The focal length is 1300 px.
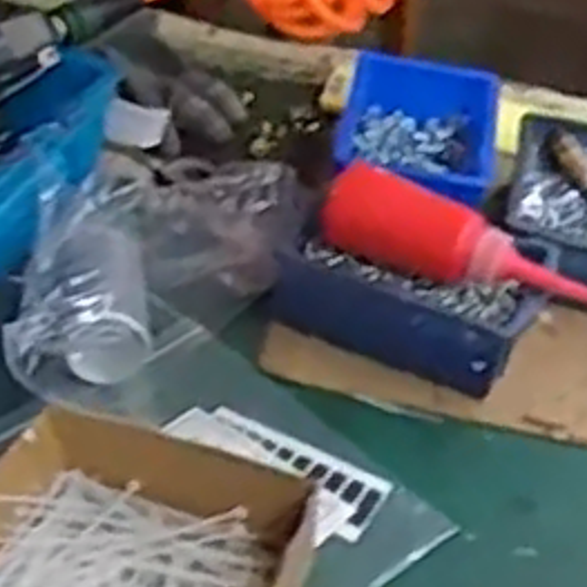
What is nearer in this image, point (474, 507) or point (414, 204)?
point (474, 507)

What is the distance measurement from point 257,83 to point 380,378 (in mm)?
358

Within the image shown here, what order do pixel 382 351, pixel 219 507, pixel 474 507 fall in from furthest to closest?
pixel 382 351 → pixel 474 507 → pixel 219 507

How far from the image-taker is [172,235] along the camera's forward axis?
82.3 centimetres

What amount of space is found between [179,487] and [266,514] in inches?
1.79

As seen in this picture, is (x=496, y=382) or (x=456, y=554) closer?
(x=456, y=554)

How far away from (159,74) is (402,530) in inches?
17.44

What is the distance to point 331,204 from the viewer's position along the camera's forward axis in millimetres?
735

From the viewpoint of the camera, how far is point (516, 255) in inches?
28.10

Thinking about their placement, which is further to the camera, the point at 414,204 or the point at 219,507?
the point at 414,204

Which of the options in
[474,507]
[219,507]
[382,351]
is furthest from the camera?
[382,351]

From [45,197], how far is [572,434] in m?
0.317

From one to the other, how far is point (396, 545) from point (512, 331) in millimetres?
141

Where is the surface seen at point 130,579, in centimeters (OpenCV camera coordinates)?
(-7.0, 12.3, 55.6)

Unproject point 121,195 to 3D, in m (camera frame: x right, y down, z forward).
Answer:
(-0.108, -0.062, 0.819)

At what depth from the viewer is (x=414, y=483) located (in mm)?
672

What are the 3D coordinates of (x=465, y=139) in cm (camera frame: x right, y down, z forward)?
(11.9, -10.6, 91.2)

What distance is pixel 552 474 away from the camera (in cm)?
67.4

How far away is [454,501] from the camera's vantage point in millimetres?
659

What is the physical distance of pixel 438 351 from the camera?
0.710m

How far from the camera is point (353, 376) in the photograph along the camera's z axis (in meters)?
0.719

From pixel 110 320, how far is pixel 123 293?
0.024 meters

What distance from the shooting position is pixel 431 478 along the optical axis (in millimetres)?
674
